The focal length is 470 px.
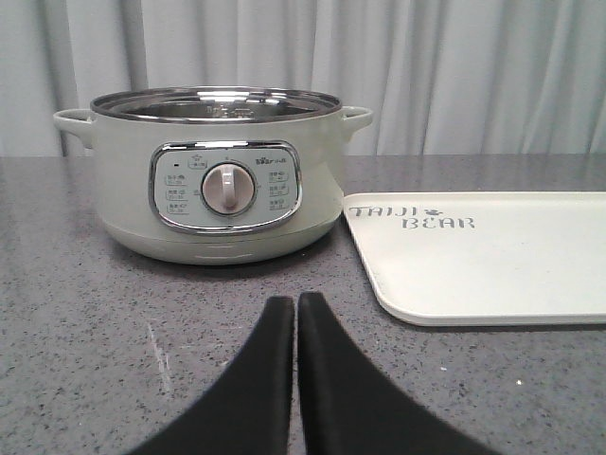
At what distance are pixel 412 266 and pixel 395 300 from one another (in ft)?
0.209

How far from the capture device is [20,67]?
748 mm

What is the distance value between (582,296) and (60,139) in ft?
2.544

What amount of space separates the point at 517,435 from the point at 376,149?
0.632m

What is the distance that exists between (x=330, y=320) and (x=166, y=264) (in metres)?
0.349

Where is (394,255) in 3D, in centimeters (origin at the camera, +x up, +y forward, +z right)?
(-4.5, 43.3, 9.4)

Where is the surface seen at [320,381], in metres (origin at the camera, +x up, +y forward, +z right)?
(-0.029, 0.079, 0.005)

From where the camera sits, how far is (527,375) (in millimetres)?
293

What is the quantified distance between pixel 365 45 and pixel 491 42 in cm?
20.7

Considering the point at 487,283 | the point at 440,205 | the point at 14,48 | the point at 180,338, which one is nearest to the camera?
the point at 180,338

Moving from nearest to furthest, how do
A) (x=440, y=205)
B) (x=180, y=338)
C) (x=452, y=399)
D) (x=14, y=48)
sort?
(x=452, y=399)
(x=180, y=338)
(x=440, y=205)
(x=14, y=48)

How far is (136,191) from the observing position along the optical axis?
14.83 inches

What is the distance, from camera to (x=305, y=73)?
0.793 m

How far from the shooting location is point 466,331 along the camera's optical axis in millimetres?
336

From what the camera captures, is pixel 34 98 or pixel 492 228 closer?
pixel 492 228

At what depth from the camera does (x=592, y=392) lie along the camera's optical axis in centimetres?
27.9

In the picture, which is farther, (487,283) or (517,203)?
(517,203)

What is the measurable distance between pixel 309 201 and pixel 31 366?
23.3 centimetres

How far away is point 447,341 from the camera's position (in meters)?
0.323

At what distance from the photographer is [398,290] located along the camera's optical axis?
0.370 m

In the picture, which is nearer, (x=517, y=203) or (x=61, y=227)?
(x=61, y=227)

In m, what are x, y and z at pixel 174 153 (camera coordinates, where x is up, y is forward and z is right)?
(0.041, 0.354, -0.089)

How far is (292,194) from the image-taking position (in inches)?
15.10
